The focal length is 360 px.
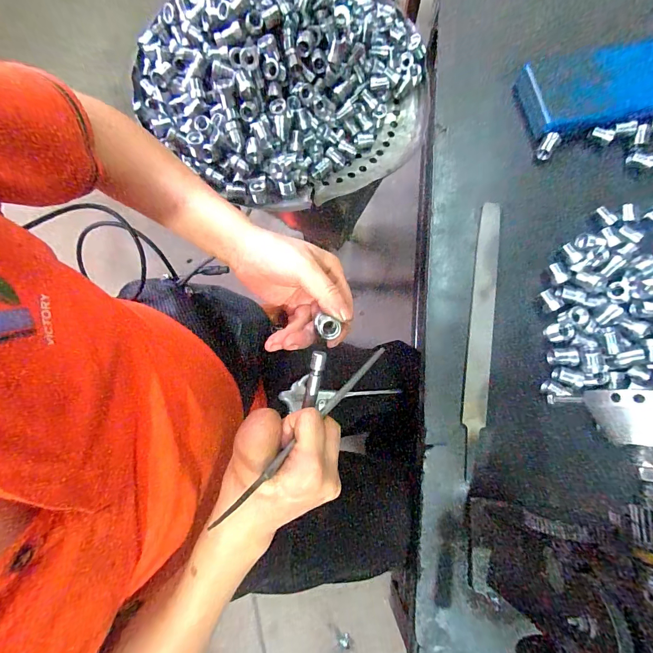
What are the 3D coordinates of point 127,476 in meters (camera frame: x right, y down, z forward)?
(-0.137, 0.103, 0.245)

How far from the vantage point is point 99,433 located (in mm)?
227

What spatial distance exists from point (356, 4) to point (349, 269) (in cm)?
62.9

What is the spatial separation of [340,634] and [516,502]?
2.614 feet

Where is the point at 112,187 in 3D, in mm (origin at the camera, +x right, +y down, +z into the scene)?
(-182, -118, 304)

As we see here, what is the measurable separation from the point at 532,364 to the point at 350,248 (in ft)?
2.470

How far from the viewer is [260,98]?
417mm

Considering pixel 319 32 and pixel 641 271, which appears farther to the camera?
pixel 319 32

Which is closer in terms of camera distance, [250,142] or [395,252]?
[250,142]

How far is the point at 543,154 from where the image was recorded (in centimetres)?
42.2

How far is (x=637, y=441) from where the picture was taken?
20.4 cm

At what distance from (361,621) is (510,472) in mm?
779

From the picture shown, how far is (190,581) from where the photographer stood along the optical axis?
254 millimetres

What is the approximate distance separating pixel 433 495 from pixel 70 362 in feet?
1.109

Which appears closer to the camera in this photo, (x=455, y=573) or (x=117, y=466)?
(x=117, y=466)

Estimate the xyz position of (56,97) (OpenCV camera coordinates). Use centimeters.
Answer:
(-20.6, -17.5, 27.3)

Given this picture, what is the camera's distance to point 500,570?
0.330 m

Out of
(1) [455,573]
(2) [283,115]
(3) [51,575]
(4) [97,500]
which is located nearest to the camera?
(3) [51,575]

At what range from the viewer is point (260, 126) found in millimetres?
422

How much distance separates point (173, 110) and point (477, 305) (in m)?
0.446

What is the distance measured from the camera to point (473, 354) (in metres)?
0.384

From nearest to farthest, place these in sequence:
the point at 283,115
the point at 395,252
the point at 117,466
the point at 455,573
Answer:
the point at 117,466
the point at 455,573
the point at 283,115
the point at 395,252

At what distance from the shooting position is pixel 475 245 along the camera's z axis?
0.420 metres
